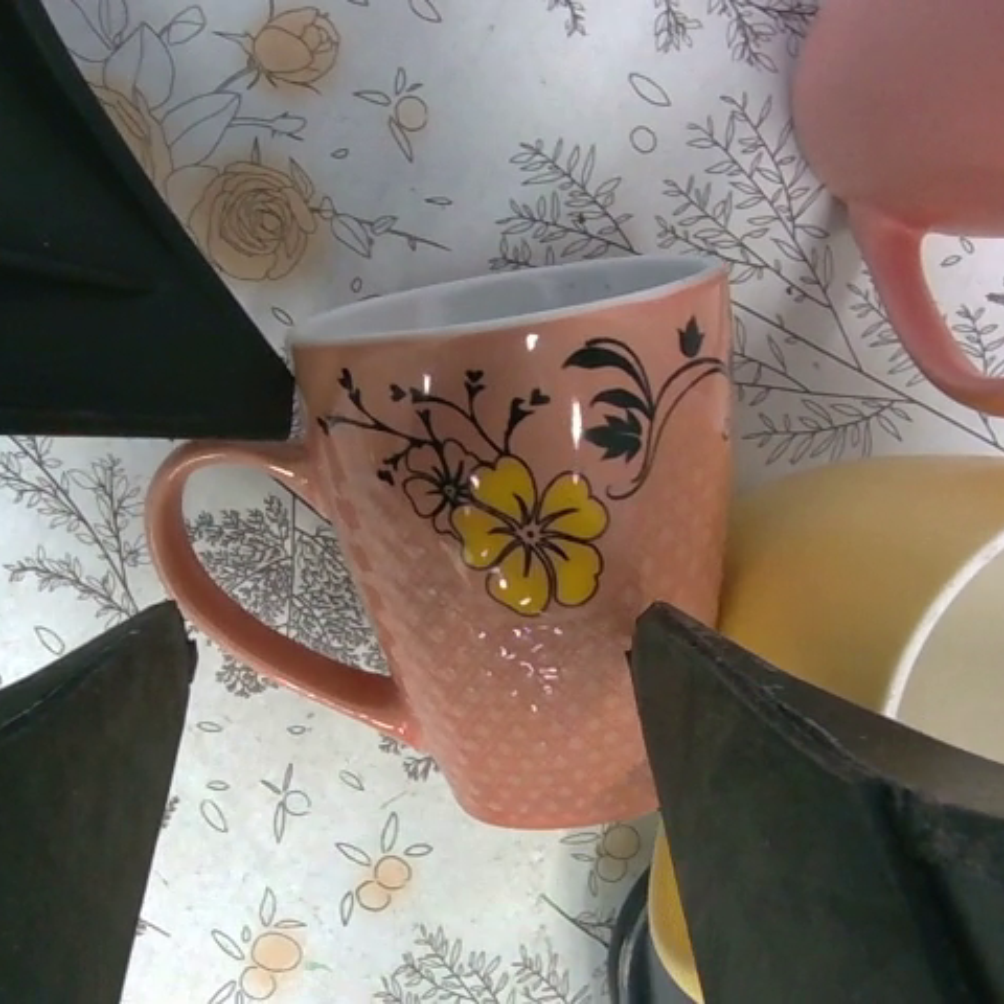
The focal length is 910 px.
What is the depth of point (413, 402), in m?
0.14
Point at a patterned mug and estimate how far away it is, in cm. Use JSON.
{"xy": [511, 459], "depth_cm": 14.0}
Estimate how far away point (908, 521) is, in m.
0.14
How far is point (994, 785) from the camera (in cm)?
7.3
